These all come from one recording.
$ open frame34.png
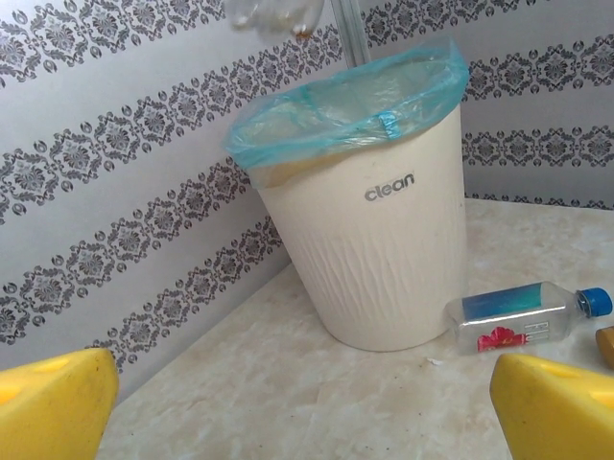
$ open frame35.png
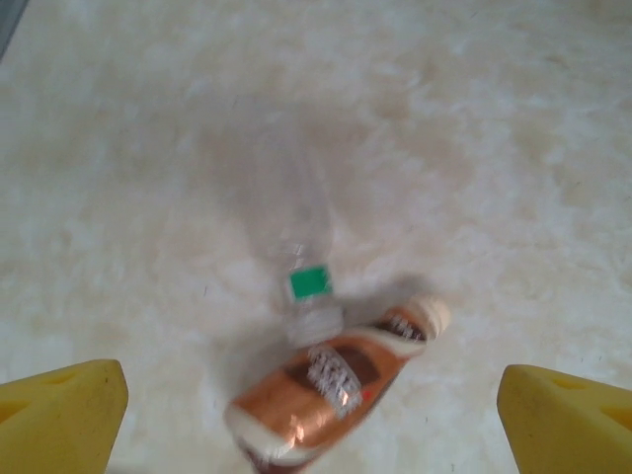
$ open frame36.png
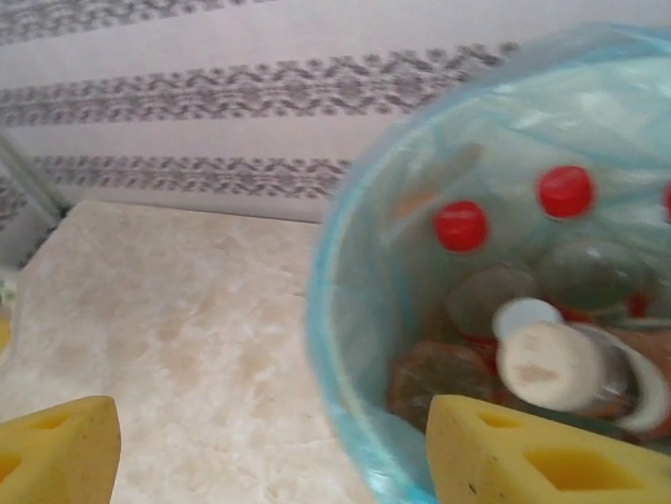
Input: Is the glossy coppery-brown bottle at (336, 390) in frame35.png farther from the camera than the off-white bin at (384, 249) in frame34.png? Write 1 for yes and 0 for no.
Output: 0
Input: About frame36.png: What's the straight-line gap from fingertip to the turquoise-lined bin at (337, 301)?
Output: 14.2 centimeters.
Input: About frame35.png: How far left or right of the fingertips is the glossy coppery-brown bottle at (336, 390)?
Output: 1.4 centimeters to the right.
